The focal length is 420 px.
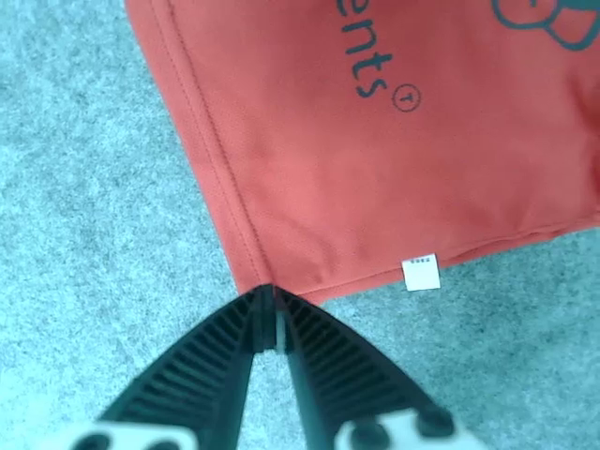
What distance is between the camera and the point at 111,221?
0.659 feet

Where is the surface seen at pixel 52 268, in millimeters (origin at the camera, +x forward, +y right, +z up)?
(209, -121, -21)

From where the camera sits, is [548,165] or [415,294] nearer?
[548,165]

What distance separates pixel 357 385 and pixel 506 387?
181mm

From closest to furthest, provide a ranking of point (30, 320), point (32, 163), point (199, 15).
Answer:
1. point (199, 15)
2. point (32, 163)
3. point (30, 320)

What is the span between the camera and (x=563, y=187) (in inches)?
7.21

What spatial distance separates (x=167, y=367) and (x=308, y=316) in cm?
3.9

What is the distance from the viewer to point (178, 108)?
0.181 meters

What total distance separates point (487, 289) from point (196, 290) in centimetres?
14.5

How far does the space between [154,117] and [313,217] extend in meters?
0.083

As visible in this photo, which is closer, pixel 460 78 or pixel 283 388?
pixel 460 78

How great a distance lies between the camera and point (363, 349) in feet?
0.325

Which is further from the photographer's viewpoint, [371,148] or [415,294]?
[415,294]

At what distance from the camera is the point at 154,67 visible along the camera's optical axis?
17.5 cm

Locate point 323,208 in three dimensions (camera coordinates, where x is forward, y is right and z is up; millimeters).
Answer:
(189, 11, 8)

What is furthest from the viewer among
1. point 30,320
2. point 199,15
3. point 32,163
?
point 30,320

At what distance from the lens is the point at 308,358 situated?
0.098 meters

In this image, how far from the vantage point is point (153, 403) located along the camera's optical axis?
0.083 m

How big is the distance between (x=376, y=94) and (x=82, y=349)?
195 mm

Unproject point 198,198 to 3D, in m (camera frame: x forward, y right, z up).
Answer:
(0.197, -0.047, 0.013)

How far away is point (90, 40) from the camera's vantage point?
177 millimetres

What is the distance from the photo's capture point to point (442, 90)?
17.4 centimetres

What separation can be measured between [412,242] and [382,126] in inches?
2.12
